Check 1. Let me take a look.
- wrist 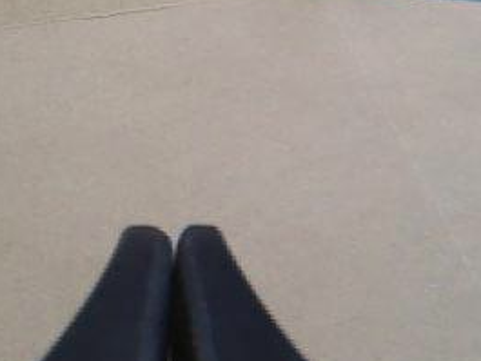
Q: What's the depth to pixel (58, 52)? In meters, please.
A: Around 0.389 meters
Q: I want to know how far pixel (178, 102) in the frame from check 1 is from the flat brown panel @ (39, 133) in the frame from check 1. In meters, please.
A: Around 0.059 meters
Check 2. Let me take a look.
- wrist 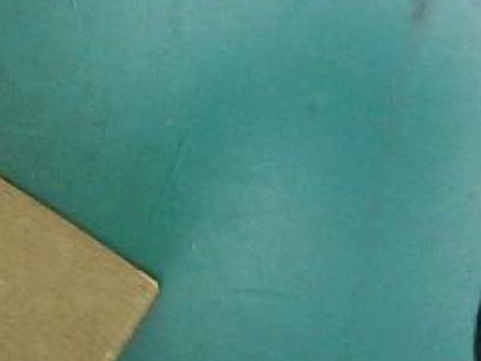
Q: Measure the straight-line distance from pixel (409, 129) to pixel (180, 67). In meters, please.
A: Around 0.063 meters
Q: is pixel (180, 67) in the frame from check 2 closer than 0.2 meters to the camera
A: No
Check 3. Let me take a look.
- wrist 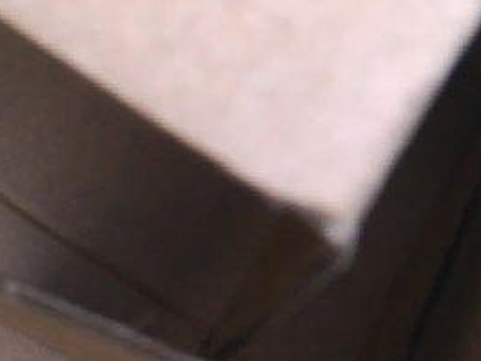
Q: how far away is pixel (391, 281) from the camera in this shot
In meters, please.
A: Around 0.250 meters
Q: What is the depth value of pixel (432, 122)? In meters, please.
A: Around 0.257 meters
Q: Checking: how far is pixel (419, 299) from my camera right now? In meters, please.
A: Around 0.248 meters
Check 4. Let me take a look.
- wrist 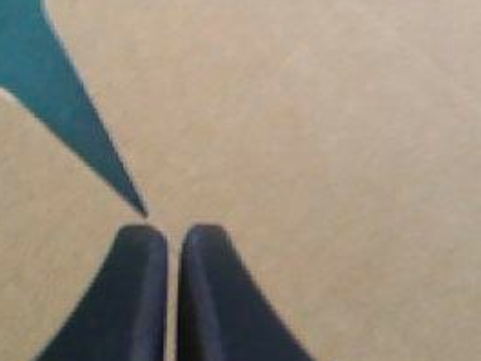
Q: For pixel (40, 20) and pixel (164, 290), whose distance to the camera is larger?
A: Pixel (40, 20)
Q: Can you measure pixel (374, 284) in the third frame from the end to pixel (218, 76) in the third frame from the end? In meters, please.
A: Around 0.069 meters
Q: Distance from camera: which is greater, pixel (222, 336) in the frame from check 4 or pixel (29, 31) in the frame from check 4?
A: Pixel (29, 31) in the frame from check 4
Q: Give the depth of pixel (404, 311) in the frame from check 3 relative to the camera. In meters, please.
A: Around 0.248 meters
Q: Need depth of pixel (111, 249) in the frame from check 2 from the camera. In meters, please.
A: Around 0.258 meters
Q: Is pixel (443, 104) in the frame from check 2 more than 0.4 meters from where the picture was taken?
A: No
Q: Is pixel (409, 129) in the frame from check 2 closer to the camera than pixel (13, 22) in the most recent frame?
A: Yes
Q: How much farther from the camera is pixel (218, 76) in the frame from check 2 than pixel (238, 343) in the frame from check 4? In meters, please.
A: 0.151 meters
